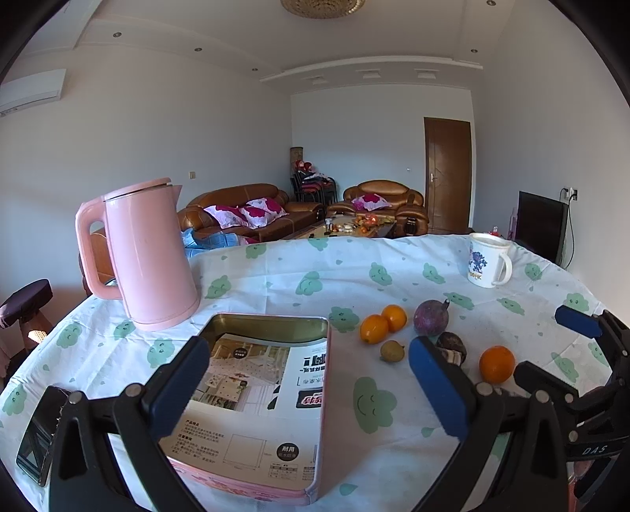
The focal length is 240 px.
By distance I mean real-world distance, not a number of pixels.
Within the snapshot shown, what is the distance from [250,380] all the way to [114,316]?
321 millimetres

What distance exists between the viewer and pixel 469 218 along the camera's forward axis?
3.616 metres

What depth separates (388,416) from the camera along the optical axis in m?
0.189

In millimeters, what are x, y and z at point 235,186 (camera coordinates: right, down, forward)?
(-1069, -1219, 3265)

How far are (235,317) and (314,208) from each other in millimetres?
3422

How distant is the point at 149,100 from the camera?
1.721 m

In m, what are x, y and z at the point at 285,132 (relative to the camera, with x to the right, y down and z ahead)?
(-0.445, -2.689, 4.161)

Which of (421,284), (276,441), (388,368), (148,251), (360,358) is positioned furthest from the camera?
(421,284)

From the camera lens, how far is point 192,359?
3.43 inches

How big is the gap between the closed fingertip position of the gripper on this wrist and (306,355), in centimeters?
16.1

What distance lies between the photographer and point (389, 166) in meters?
3.881

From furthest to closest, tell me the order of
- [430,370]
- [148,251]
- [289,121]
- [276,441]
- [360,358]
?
[289,121] → [148,251] → [360,358] → [276,441] → [430,370]

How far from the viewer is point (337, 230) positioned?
209.0 centimetres

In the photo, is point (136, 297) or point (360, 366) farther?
point (136, 297)

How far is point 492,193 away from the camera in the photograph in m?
2.674

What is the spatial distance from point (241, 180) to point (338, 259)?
333.7 centimetres

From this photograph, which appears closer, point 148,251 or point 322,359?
point 322,359

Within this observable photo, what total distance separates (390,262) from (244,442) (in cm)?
43.0

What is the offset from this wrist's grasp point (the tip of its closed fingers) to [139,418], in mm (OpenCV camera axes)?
(-51, 10, -82)

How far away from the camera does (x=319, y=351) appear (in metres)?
0.279

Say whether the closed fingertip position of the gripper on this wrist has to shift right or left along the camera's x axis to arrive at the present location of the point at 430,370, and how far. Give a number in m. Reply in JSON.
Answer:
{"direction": "right", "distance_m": 0.051}

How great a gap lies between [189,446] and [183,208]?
2900 mm

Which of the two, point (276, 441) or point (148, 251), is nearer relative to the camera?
point (276, 441)

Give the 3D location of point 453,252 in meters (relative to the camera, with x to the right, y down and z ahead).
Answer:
(0.341, -0.040, 0.495)

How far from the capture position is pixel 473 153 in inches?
124.82

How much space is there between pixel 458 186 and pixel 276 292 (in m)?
4.402

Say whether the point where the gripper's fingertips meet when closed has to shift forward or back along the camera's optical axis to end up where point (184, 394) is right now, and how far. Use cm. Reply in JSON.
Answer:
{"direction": "back", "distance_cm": 5.5}
